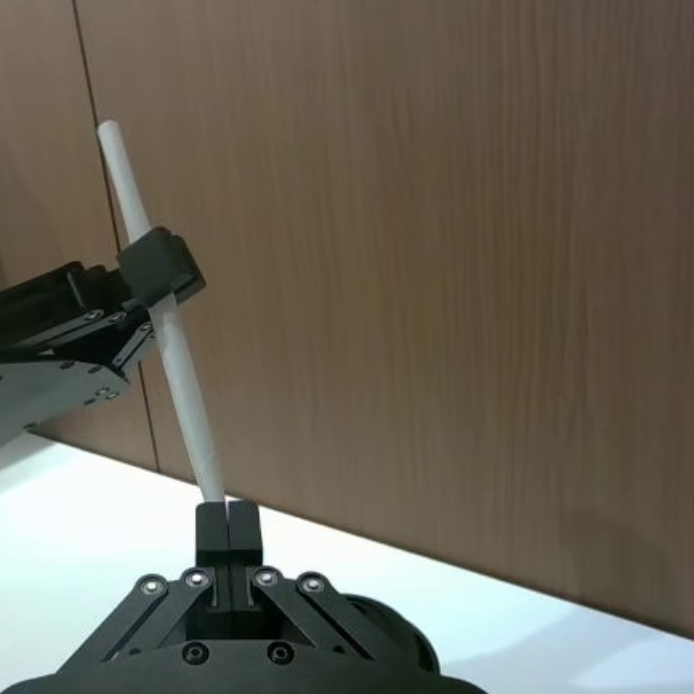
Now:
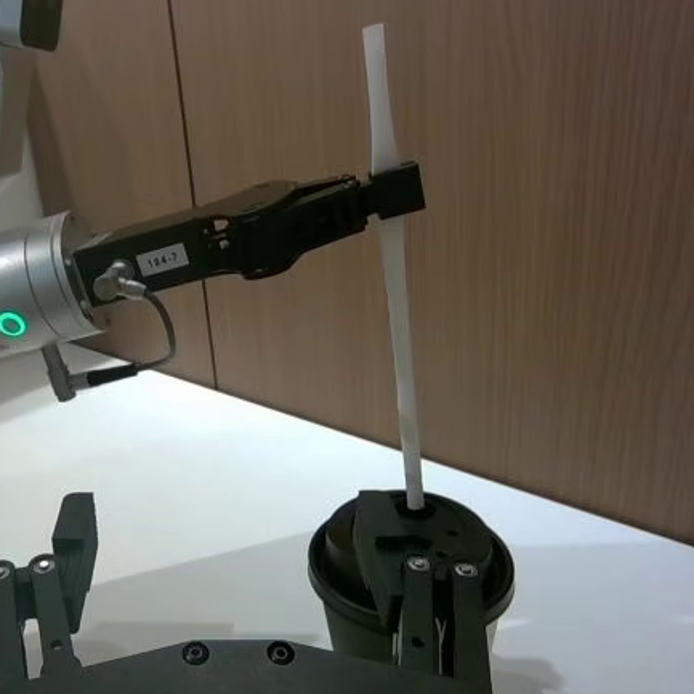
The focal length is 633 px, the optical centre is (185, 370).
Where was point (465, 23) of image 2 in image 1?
[364, 142]
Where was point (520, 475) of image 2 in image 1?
[448, 548]
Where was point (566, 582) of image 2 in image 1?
[495, 658]
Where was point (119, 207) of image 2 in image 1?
hidden
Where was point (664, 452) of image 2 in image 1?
[571, 525]
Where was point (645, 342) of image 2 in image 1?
[544, 426]
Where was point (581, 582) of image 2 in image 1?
[508, 657]
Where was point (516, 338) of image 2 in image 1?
[433, 422]
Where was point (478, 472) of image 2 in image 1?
[410, 546]
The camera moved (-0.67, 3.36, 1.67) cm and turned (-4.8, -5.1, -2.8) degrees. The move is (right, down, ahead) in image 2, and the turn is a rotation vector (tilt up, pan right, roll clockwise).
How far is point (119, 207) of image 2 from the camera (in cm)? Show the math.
In image 1: hidden, so can't triangulate
Depth by eye: about 79.9 cm
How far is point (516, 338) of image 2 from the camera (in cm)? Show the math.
In image 1: (433, 422)
Lens distortion: small
Without the rotation = (433, 422) rotated by (4.8, 5.1, 2.8) degrees = (498, 384)
Disparity in y = 384 - 338 = 46 px
Pixels from centre = 384 - 370 = 14 px
Depth = (focal length * move down - pixels from centre * move ahead) / disparity = (633 * 3.36 - 14 * 1.67) / 46 = (2126.88 - 23.38) / 46 = 2103.5 / 46 = 45.7 cm
